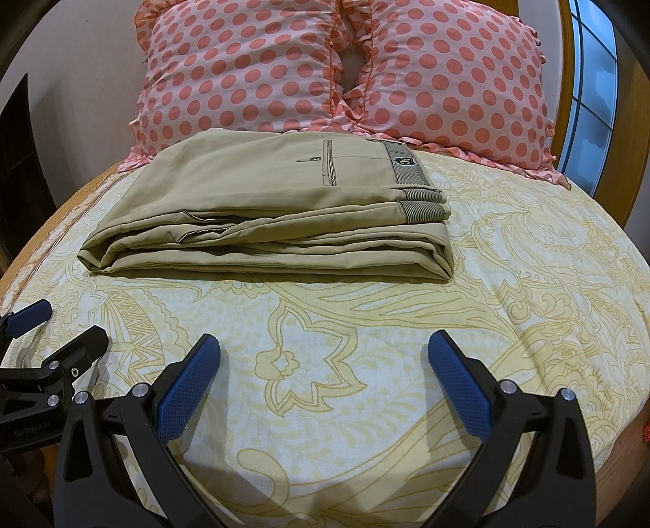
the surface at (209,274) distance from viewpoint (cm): 15.3
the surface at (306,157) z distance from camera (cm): 24.9
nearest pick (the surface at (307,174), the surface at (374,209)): surface at (374,209)
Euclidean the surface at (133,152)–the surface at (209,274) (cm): 55.4
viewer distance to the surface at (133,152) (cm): 42.9
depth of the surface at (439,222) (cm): 17.0
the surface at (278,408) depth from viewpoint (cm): 9.3
